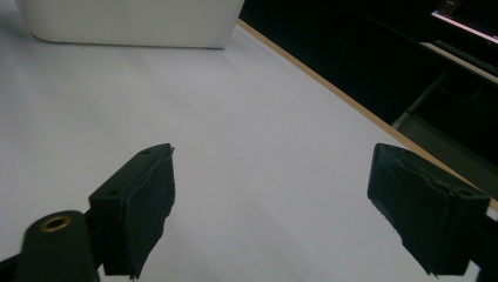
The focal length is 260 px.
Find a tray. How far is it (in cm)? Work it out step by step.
Location: (129, 22)
Edges: (25, 24), (235, 24)
Apparent size = 235 - 25 = 210 px
Physical size ≈ 26.0 cm
Distance from the camera = focal length × physical size / apparent size = 260 × 26.0 / 210 = 32.2 cm
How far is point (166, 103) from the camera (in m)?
0.267
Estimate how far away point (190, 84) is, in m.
0.313
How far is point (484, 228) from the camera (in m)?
0.064
